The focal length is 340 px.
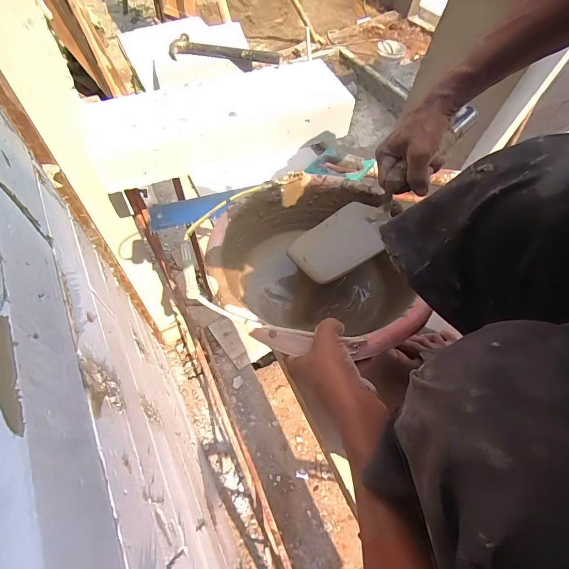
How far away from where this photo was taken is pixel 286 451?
1832 millimetres

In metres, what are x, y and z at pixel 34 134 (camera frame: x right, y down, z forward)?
(-0.564, -0.339, 0.705)

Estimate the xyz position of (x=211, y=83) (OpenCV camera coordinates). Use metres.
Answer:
(-0.169, -0.462, 0.741)

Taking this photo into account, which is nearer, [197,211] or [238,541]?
[197,211]

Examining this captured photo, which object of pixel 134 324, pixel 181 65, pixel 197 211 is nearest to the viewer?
pixel 197 211

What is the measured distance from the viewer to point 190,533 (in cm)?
87.1

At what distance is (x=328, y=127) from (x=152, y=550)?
0.877 meters

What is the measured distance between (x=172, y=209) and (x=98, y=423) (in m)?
0.411

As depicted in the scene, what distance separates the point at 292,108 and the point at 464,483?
73.9 centimetres

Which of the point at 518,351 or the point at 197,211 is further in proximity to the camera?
the point at 197,211

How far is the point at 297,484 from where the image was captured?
176.4 centimetres

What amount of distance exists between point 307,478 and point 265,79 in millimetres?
1759

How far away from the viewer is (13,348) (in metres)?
0.364

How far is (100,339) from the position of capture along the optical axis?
70.7cm

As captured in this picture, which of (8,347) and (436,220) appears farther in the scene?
(8,347)

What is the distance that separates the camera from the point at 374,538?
0.242 meters

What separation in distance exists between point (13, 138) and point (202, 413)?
1.577 metres

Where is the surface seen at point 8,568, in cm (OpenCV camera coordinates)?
(-23.0, 23.4, 28.4)

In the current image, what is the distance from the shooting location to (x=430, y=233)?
29.3cm

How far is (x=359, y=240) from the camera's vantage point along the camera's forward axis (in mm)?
446

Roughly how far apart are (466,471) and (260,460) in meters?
1.811

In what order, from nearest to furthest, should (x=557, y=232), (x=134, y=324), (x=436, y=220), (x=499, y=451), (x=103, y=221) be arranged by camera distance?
(x=499, y=451)
(x=557, y=232)
(x=436, y=220)
(x=103, y=221)
(x=134, y=324)

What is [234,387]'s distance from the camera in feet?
6.469
